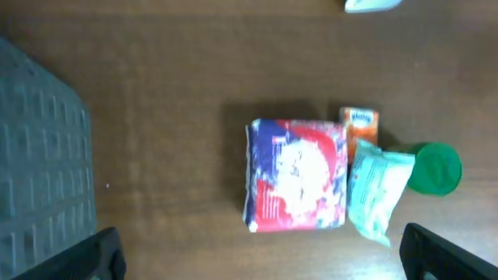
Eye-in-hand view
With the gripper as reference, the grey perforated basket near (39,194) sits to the left.
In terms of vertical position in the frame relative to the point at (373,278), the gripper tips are further up.
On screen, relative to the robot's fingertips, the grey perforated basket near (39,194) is higher.
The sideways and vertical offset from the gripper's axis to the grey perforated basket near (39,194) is 187 millimetres to the left and 70 millimetres down.
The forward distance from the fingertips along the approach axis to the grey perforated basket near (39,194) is 119 millimetres.
